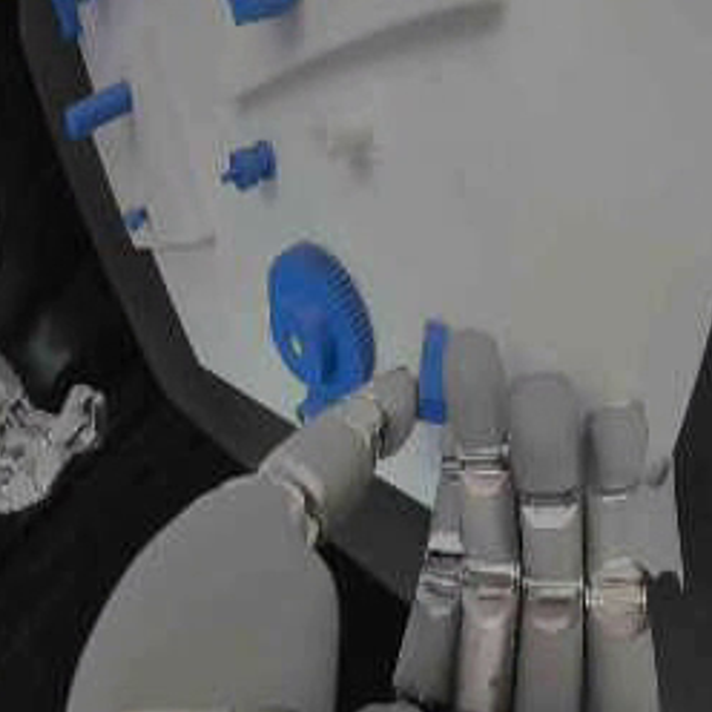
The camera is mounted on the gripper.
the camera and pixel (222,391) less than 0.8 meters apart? Yes.
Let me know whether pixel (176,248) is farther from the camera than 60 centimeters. No.
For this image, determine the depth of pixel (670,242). 0.071 meters.
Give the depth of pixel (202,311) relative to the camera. 0.294 meters.
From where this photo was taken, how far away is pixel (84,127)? 0.178 meters.
